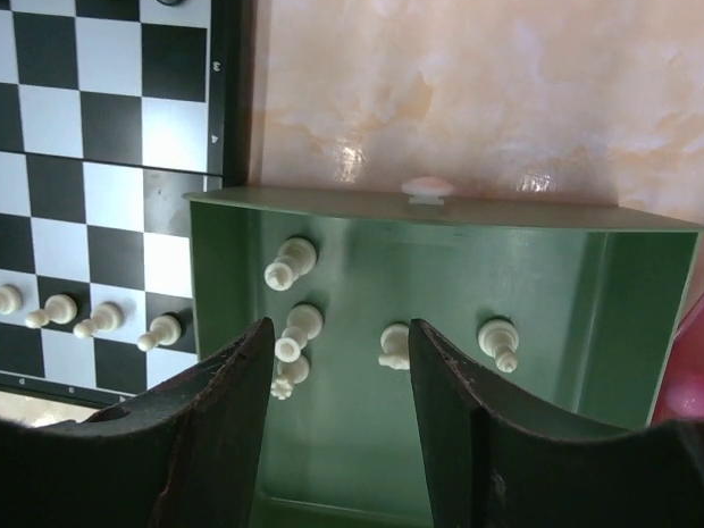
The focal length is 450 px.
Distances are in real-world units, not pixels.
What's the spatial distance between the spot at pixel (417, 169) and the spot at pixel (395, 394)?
Approx. 12.0 cm.
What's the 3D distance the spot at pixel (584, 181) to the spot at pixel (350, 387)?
Approx. 15.8 cm.
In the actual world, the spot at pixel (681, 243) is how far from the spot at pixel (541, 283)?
Approx. 6.8 cm.
